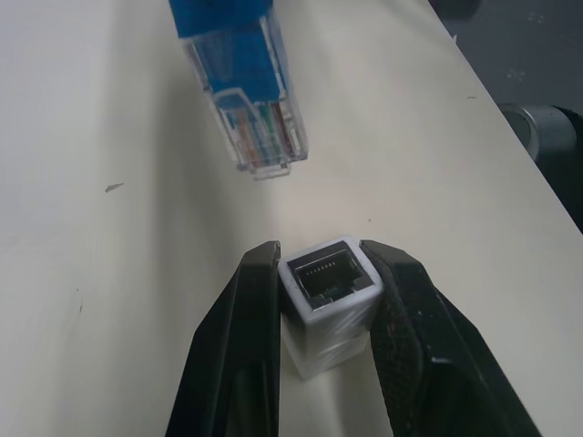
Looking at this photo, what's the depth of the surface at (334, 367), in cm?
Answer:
9.6 cm.
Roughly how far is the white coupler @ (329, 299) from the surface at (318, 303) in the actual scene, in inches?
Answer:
0.1 in.
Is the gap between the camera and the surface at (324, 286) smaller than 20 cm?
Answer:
Yes.
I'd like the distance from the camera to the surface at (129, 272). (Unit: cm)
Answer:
11.2 cm.
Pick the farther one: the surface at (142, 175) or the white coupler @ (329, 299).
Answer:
The surface at (142, 175).
